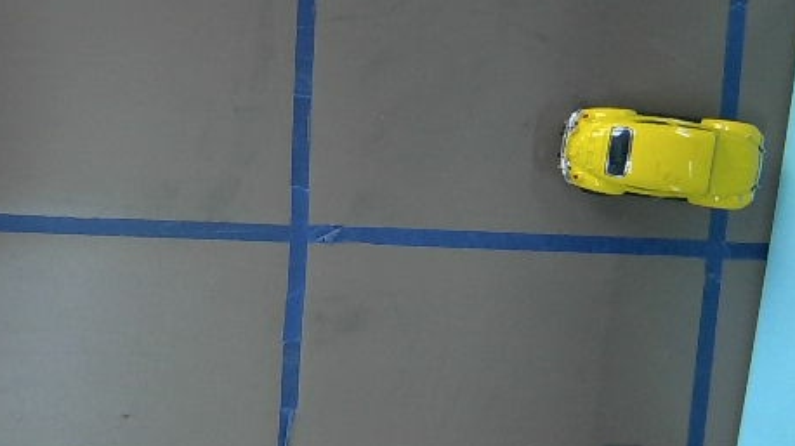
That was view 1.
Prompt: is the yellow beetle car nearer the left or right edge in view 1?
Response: right

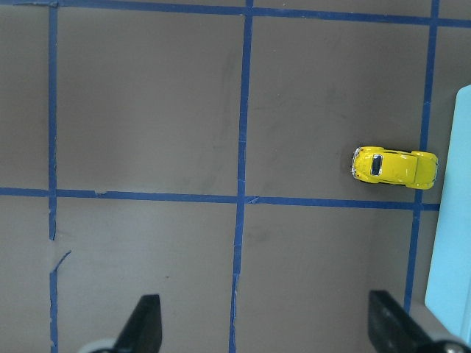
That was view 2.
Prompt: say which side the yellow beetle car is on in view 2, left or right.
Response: right

